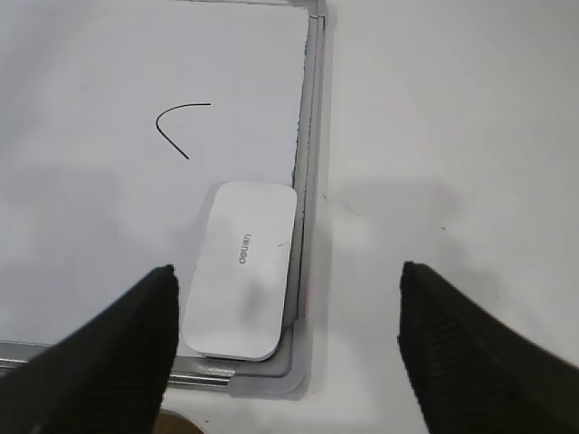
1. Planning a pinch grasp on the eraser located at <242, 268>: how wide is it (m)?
0.060
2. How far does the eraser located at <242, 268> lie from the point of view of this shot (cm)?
29.0
